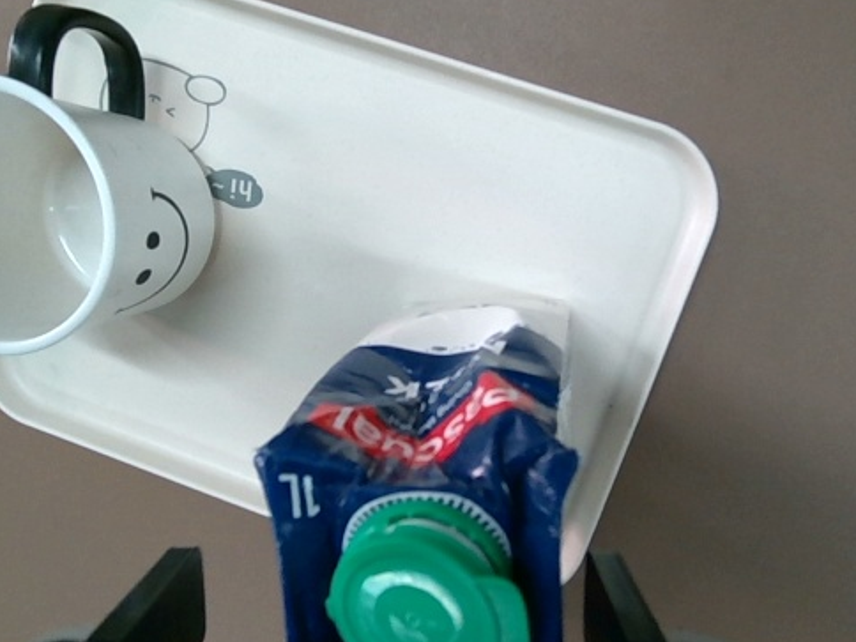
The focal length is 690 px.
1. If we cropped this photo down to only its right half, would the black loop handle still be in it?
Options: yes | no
no
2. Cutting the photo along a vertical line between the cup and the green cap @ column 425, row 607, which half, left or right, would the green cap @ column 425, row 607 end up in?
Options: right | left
right
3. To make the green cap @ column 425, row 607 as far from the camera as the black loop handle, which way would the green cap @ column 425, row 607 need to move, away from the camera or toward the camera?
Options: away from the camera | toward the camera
away from the camera
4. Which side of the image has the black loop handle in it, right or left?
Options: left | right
left
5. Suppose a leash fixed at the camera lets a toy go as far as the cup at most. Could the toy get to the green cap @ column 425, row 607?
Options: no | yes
yes
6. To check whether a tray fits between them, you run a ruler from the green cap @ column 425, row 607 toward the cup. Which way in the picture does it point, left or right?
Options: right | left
left
